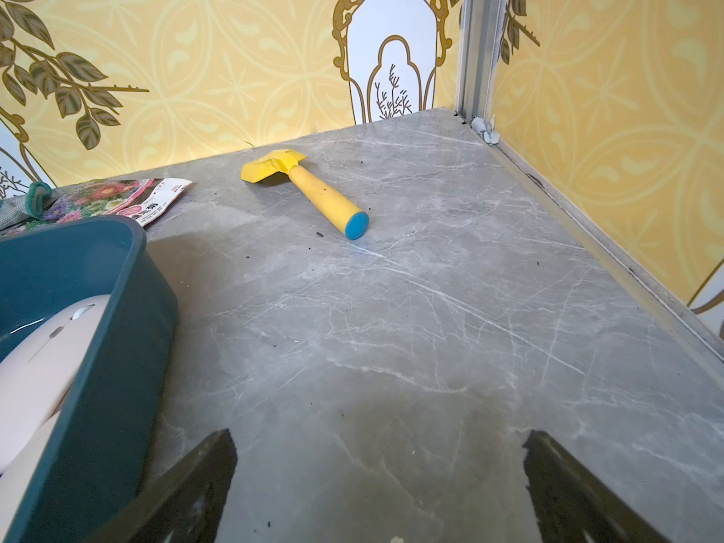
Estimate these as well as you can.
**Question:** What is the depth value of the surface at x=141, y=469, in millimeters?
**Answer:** about 159 mm

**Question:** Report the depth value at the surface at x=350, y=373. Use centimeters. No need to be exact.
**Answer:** about 19 cm

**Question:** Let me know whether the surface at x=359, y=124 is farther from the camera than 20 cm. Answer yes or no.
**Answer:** yes

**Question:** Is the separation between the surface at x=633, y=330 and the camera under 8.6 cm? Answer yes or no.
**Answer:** no

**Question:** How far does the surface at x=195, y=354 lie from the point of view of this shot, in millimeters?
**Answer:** about 209 mm

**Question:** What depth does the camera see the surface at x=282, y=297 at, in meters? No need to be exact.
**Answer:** about 0.23 m

